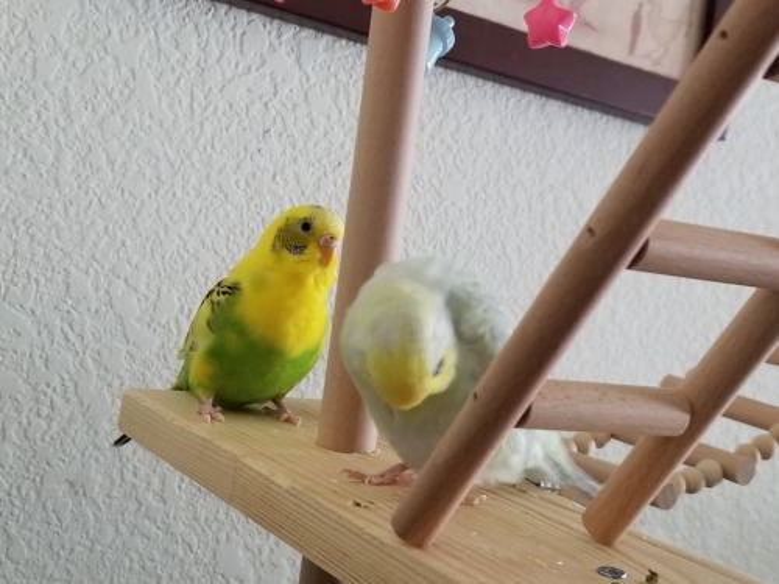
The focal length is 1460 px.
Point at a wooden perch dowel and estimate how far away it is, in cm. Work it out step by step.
Pixel: (608, 408)
Endpoints: (532, 405), (689, 411)
Apparent size = sqrt((689 - 532)**2 + (411 - 405)**2) = 157 px
Physical size ~ 4.7 cm
Distance from the camera = focal length * physical size / apparent size = 1460 * 4.7 / 157 = 43.7 cm
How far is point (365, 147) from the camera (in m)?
0.58
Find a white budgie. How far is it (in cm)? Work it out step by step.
Pixel: (438, 371)
Endpoints: (370, 281), (591, 492)
Apparent size = sqrt((591 - 370)**2 + (492 - 281)**2) = 306 px
Physical size ~ 10.5 cm
Distance from the camera = focal length * physical size / apparent size = 1460 * 10.5 / 306 = 50.1 cm
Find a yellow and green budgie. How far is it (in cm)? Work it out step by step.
Pixel: (264, 318)
Endpoints: (123, 443), (329, 212)
Apparent size = sqrt((329 - 123)**2 + (443 - 212)**2) = 310 px
Physical size ~ 13.0 cm
Distance from the camera = focal length * physical size / apparent size = 1460 * 13.0 / 310 = 61.2 cm
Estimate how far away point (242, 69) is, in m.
0.76
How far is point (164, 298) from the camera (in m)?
0.75
